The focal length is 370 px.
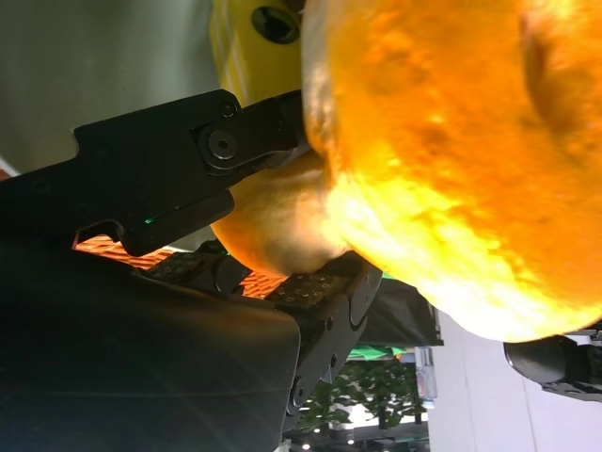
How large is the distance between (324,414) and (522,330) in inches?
177.17

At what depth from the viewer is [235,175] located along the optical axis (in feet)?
0.274

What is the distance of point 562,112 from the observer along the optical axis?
0.254 ft

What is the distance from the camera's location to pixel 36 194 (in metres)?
0.061

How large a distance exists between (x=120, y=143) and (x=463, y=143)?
6.3 centimetres

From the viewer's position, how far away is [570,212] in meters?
0.073

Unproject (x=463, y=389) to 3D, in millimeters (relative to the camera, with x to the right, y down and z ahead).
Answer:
(1029, 1075, 2371)

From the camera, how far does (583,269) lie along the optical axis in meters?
0.073

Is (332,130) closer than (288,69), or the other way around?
(332,130)

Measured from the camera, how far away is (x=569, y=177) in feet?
0.242

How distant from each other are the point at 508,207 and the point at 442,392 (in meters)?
2.837

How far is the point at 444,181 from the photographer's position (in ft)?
0.205

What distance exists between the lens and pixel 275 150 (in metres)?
0.088

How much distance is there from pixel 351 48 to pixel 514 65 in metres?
0.032

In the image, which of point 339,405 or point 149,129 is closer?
point 149,129

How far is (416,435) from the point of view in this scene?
5.384m

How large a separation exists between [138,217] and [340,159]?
0.133 feet

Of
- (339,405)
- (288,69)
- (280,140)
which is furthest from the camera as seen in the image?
(339,405)

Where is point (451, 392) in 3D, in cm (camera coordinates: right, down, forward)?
(97.6, 112.5, 244.1)

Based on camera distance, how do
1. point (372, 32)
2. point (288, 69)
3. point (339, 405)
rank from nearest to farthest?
1. point (372, 32)
2. point (288, 69)
3. point (339, 405)

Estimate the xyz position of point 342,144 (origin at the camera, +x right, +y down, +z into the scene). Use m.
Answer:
(0.006, -0.014, 0.063)

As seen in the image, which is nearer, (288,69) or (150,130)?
(150,130)
